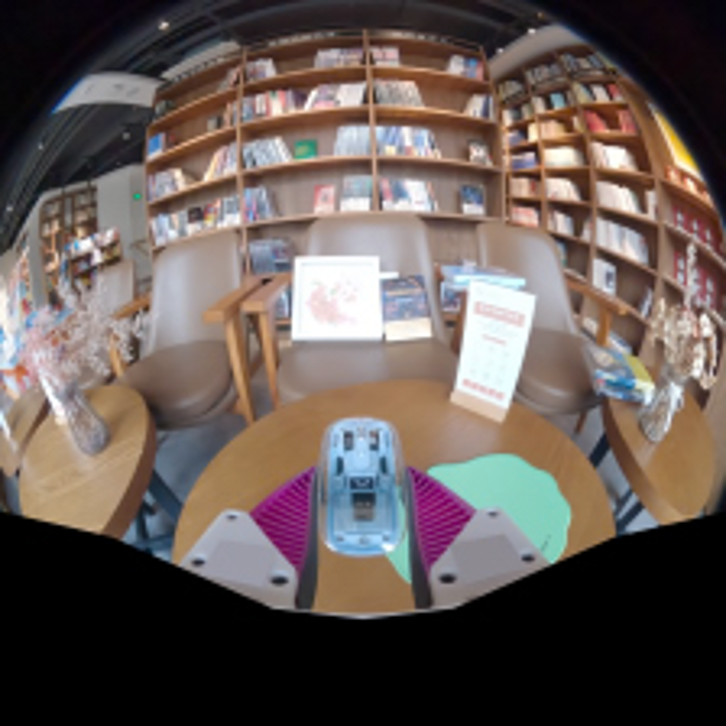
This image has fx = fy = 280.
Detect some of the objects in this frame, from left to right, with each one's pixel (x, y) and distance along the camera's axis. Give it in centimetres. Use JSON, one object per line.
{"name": "brown leather chair", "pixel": [192, 367], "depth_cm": 81.5}
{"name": "round wooden side table", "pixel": [280, 445], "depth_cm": 41.1}
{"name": "white framed picture", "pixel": [335, 296], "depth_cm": 93.7}
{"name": "brown leather chair", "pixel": [400, 241], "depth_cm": 96.0}
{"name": "dark blue book", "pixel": [406, 309], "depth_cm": 93.0}
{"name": "dark blue book", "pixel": [471, 196], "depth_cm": 165.6}
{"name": "white sign card", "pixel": [500, 319], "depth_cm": 38.6}
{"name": "mint green mat", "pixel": [523, 491], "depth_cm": 31.2}
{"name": "brown leather chair", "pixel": [552, 380], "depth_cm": 69.5}

